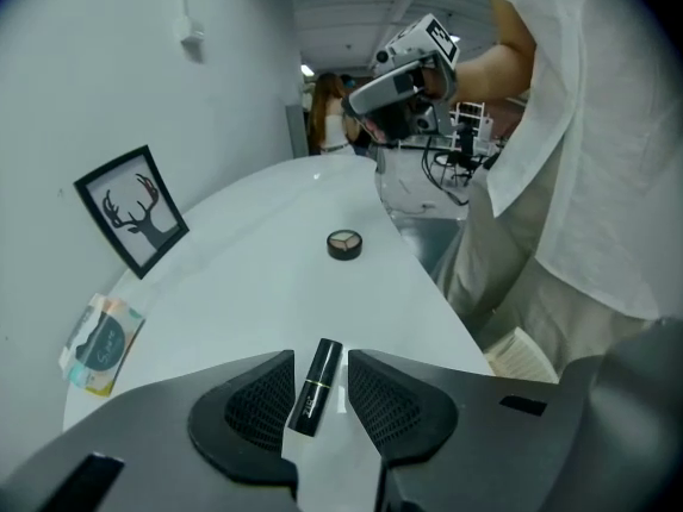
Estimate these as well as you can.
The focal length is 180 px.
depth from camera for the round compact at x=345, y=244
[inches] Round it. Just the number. 9
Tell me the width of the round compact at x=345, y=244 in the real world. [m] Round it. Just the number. 0.05
